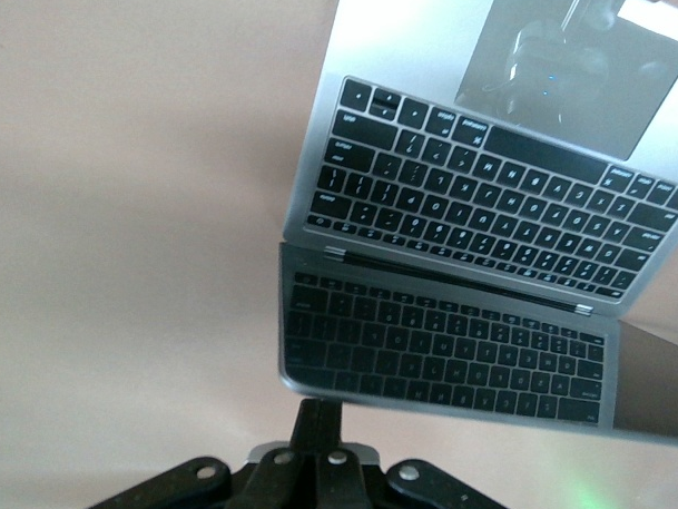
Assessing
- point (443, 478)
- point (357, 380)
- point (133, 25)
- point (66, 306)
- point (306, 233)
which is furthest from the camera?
point (66, 306)

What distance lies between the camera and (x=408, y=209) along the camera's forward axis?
0.30 meters

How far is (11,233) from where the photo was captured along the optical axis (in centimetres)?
30.1

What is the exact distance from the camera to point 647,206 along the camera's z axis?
0.32 meters

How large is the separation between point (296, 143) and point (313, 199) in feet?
0.13

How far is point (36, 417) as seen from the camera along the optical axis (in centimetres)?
38.3

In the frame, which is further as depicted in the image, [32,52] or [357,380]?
[32,52]

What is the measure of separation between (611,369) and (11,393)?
487 mm

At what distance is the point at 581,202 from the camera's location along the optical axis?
12.25 inches

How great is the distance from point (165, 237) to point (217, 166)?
0.07 meters

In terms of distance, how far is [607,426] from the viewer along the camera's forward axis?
262mm

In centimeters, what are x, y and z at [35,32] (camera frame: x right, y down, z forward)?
(-17.0, -12.4, 24.6)

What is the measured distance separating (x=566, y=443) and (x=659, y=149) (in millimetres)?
321

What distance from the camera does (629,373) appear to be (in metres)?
0.32

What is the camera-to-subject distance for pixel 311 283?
28.0cm

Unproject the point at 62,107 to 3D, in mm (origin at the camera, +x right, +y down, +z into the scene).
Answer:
(-168, -89, 265)

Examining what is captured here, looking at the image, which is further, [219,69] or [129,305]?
[129,305]

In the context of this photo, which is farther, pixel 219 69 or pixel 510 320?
pixel 510 320

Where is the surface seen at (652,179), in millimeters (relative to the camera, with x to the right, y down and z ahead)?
(228, -54, 307)

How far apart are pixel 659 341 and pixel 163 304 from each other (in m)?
0.43

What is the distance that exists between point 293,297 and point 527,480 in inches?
15.90

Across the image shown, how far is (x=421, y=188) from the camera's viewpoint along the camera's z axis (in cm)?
29.8

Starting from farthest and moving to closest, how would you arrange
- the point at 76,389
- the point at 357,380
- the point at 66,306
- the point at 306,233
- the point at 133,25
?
the point at 76,389 > the point at 66,306 > the point at 306,233 > the point at 133,25 > the point at 357,380
